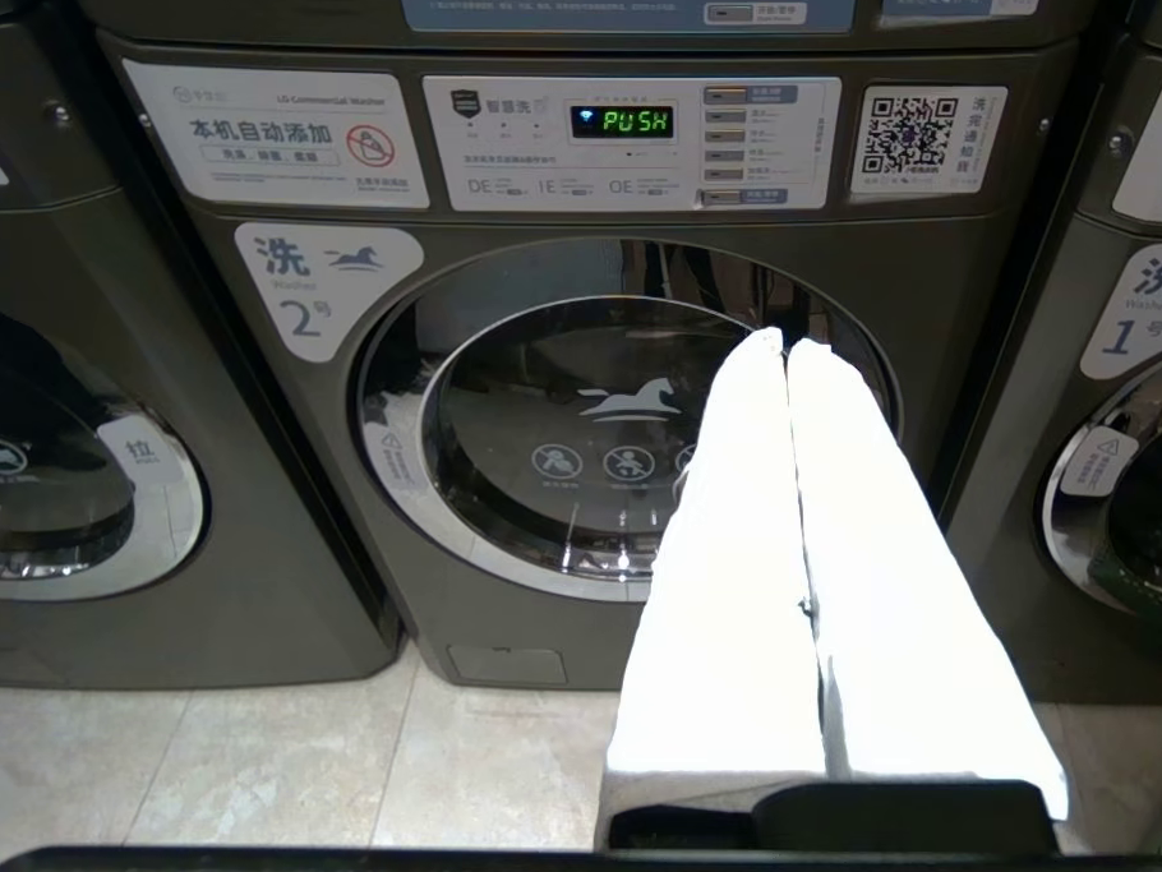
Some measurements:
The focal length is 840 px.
Estimate the real-world distance between the white tag at (279, 135) and the washer at (120, 557). Use inches. A rough figure will do. Estimated: 25 inches.
What is the length of the white tag at (279, 135) at its widest or tallest, whichever is longer (inches)? A rough figure will do. My estimate is 7 inches.
